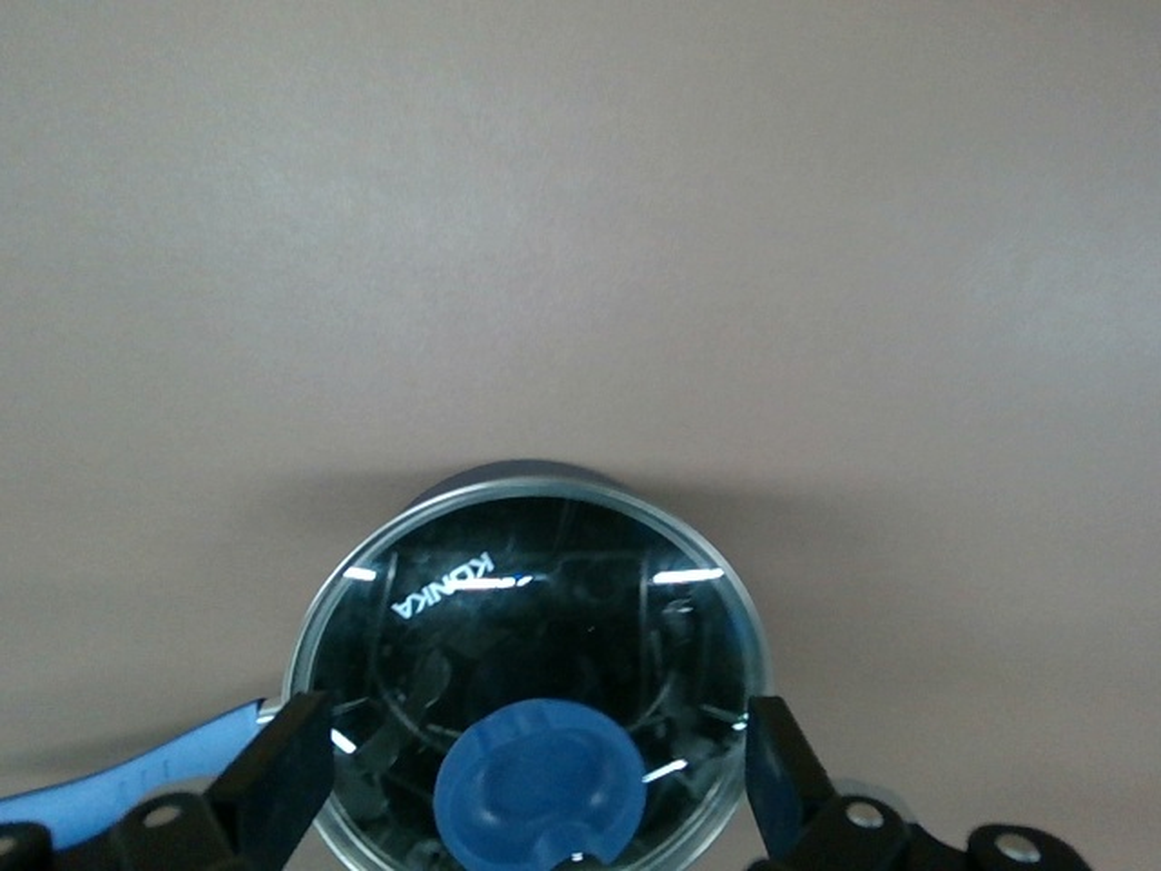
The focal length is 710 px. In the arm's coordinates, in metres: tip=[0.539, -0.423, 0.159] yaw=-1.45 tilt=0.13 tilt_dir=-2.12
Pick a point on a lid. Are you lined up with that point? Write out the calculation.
Lid: pixel (530, 581)
Going straight down, the gripper lands at: (531, 581)
Gap right in the picture ≈ 0.000 m
Gap up in the picture ≈ 0.000 m
Picture right, in the arm's axes = (cos(yaw), sin(yaw)) = (cos(-1.45), sin(-1.45)) = (0.121, -0.993)
Picture up, in the arm's axes = (-sin(yaw), cos(yaw)) = (0.993, 0.121)
Move = gap right * picture right + gap up * picture up = 0.000 * (0.121, -0.993) + 0.000 * (0.993, 0.121) = (0.000, 0.000) m
New position = tip + move = (0.539, -0.423) + (0.000, 0.000) = (0.539, -0.423) m
Length of the move = sqrt(0.000^2 + 0.000^2) = 0.000 m
Lined up (within 0.02 m)? 0.000 < 0.02, so yes
